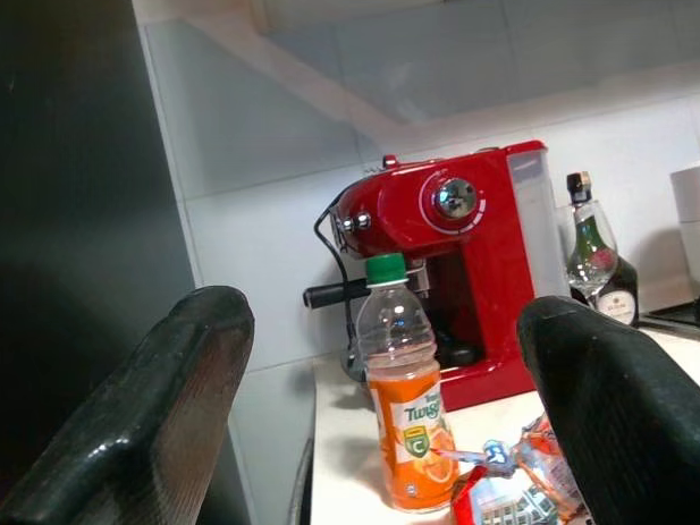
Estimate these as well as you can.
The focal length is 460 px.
For this image, determine the depth of pixel x=663, y=399. Roughly is fine. Don't use digits. Answer: sixty millimetres
Depth check: which is nearer the camera, pixel x=325, y=158 or the juice bottle located at x=406, y=432? Answer: the juice bottle located at x=406, y=432
If I drew a straight line from pixel x=382, y=409 to the juice bottle located at x=406, y=432, how long would it be? Roughly is fine. Don't use digits. Answer: twenty-two millimetres
